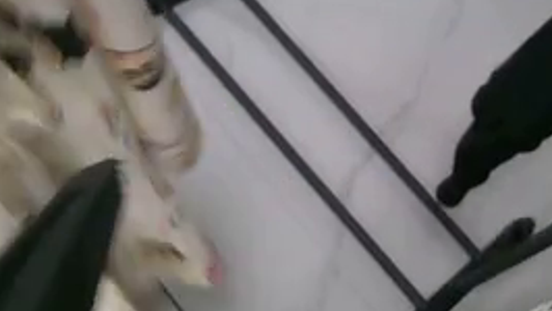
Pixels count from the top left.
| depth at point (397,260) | 110.7 centimetres |
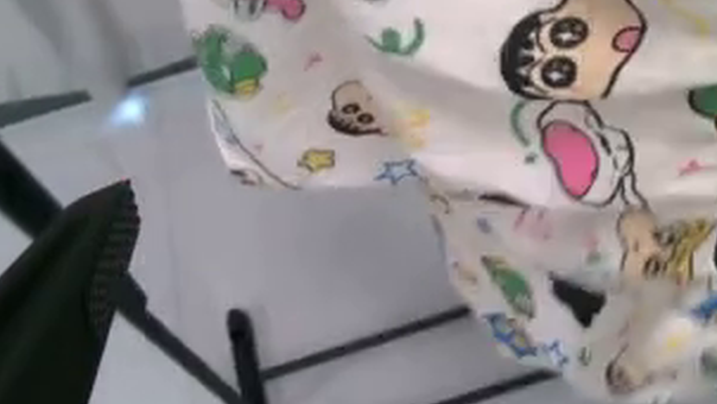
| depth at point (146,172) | 152.0 centimetres |
